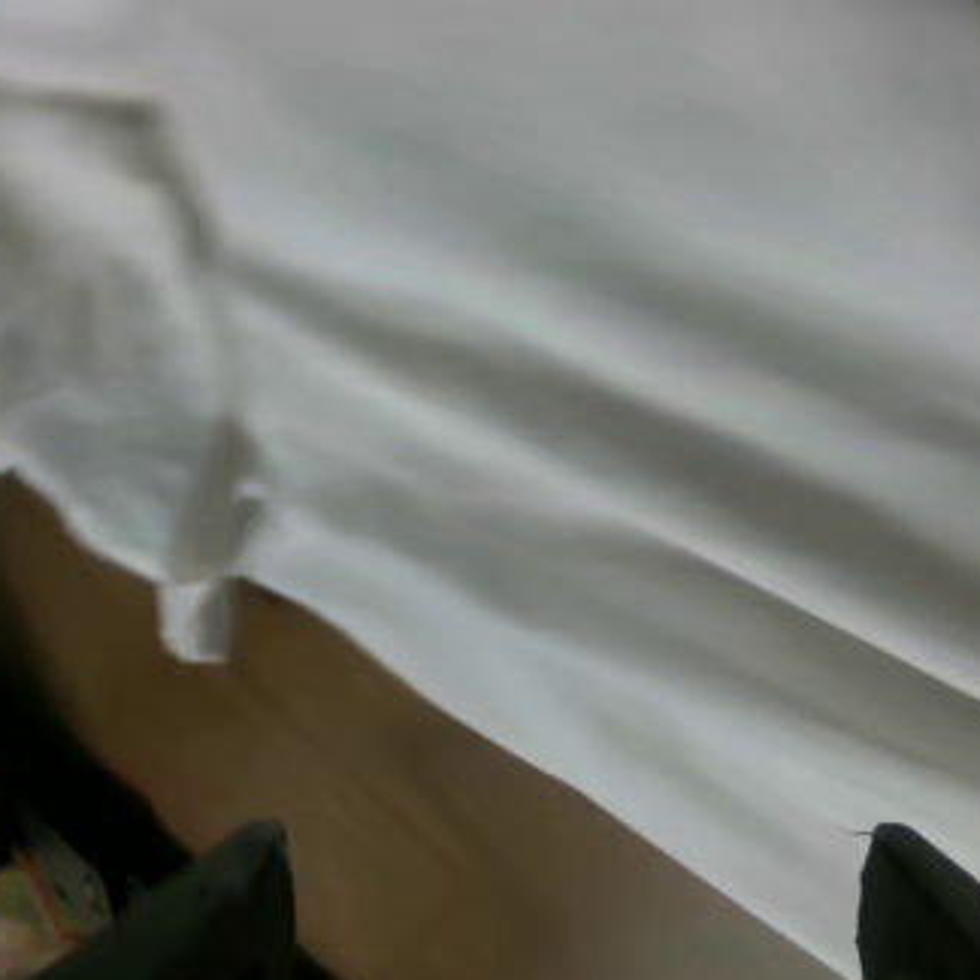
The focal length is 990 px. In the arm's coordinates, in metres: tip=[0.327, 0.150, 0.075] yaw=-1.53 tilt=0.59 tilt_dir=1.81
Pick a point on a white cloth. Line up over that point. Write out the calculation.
White cloth: at (860, 388)
Going straight down, the gripper lands at: (852, 559)
Gap right in the image ≈ -0.004 m
Gap up in the image ≈ 0.027 m
Image right, in the arm's axes = (cos(yaw), sin(yaw)) = (cos(-1.53), sin(-1.53)) = (0.041, -0.999)
Image up, in the arm's axes = (-sin(yaw), cos(yaw)) = (0.999, 0.041)
Move = gap right × image right + gap up × image up = -0.004 × (0.041, -0.999) + 0.027 × (0.999, 0.041) = (0.027, 0.005) m
Goal = tip + move = (0.327, 0.150) + (0.027, 0.005) = (0.354, 0.155) m
Distance to move = √(0.027² + 0.005²) = 0.027 m
Lined up before the move (within 0.02 m)? 0.027 ≥ 0.02, so no
